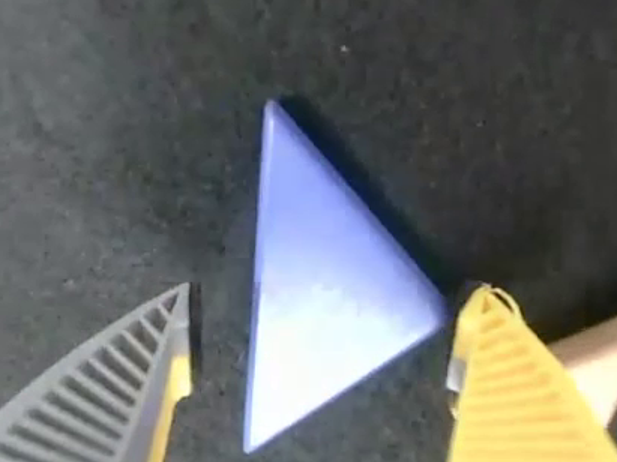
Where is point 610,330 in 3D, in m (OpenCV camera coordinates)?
(0.049, 0.016, 0.119)

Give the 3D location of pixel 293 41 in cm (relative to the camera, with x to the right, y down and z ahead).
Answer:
(-0.2, -3.0, 10.7)

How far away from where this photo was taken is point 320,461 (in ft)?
0.43

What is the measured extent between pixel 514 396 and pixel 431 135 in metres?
0.04

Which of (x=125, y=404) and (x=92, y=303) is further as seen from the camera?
(x=92, y=303)

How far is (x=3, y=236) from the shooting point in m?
0.12

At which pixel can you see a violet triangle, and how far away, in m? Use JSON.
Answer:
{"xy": [328, 278], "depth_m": 0.115}

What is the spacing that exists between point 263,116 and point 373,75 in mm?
19

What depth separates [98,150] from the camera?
0.12 metres

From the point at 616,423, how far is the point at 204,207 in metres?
0.08

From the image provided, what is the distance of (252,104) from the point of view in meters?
0.11

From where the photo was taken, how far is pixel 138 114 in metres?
0.11

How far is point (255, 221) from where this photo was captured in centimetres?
11.8

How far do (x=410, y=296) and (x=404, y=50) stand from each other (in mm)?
40

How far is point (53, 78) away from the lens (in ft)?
0.37

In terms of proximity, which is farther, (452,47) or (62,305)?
(62,305)

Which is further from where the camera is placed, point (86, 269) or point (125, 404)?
point (86, 269)

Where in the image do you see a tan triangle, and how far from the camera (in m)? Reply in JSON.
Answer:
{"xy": [610, 353], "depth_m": 0.119}

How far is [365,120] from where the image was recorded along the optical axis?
0.11 metres
